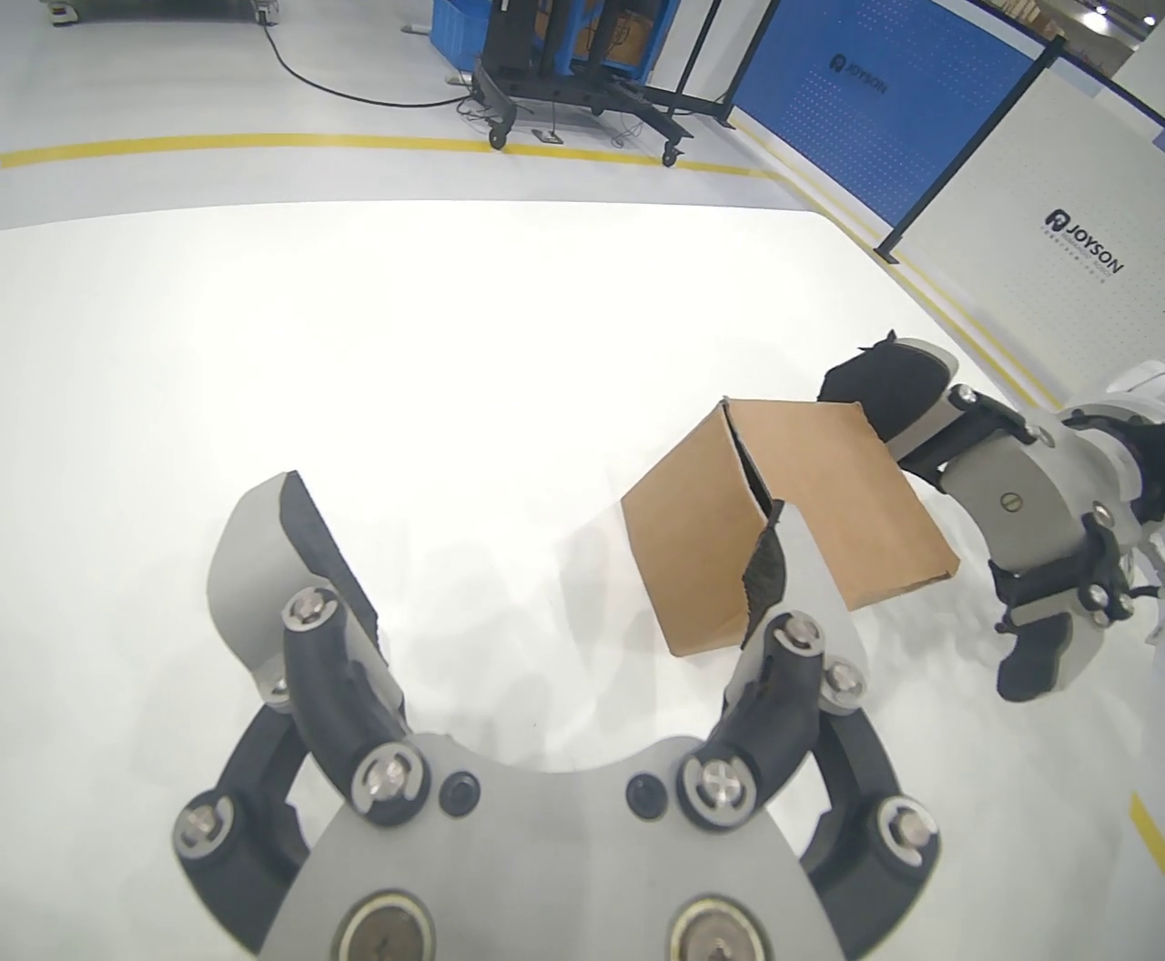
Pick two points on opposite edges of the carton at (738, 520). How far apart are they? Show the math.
True size ≈ 11.3 cm
Edges: (632, 555), (898, 469)
Size in pixels = √((898 − 632)² + (555 − 469)²) = 280 px
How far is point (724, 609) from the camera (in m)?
0.16
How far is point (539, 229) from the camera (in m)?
0.33
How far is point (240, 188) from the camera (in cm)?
117.3
